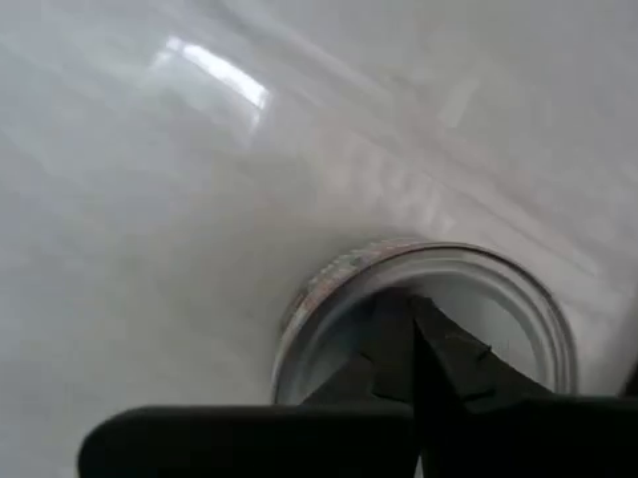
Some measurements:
Give me the range from the camera to pixel (25, 218). -> ~12 centimetres.
Please report the distance between the lens and pixel (274, 73). -> ~12 centimetres.
How far off is pixel (343, 310) from pixel (25, 218)? -> ~9 centimetres.
please estimate depth for pixel (343, 310) -> ~12 centimetres.
Estimate how far from the lens pixel (209, 226) is. -> ~13 centimetres.
Calculate the distance from pixel (303, 215) to pixel (15, 385). -> ~9 centimetres.
Measure the straight-line distance from pixel (209, 226) to pixel (274, 73). -> ~5 centimetres.
Guess how far pixel (15, 385) is from the lens. -> ~12 centimetres.
